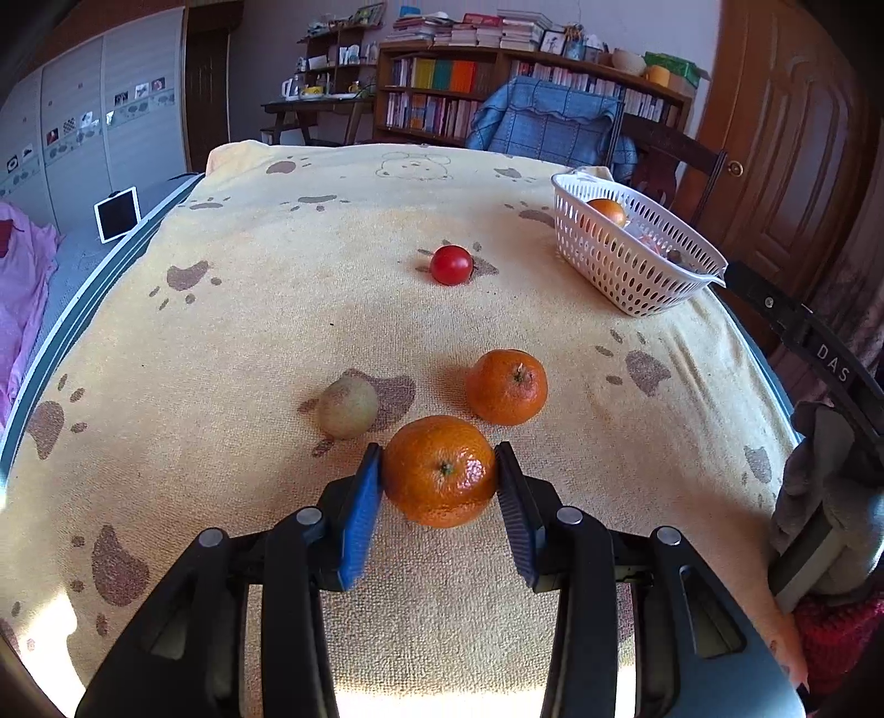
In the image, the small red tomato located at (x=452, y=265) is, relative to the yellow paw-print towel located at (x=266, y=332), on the right.
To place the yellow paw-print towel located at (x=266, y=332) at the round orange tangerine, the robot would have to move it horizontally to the right in the image.
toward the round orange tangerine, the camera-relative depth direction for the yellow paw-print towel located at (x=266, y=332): closer
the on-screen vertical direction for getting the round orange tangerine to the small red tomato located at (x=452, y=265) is up
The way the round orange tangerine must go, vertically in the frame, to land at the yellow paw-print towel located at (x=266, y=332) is up.
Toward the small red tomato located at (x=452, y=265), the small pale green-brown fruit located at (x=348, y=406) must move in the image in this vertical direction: up.
